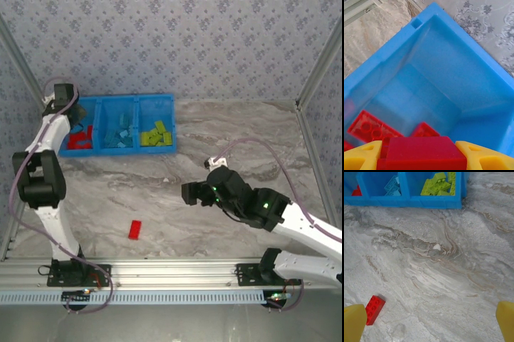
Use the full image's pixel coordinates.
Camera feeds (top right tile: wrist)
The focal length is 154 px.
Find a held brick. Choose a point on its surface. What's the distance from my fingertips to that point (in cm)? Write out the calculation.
Where the fingertips would meet: pixel (420, 150), depth ≈ 9.3 cm
Held brick: pixel (424, 156), depth ≈ 6.8 cm
Ahead = object depth - fingertip depth = 6.8 - 9.3 = -2.5 cm
Right of the fingertips ≈ 0.2 cm
Down from the fingertips ≈ -0.7 cm
Total distance = sqrt(ahead^2 + right^2 + down^2) = sqrt((-2.5)^2 + 0.2^2 + (-0.7)^2) = 2.6 cm
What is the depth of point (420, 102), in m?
0.244
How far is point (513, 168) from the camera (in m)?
0.061
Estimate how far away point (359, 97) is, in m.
0.152
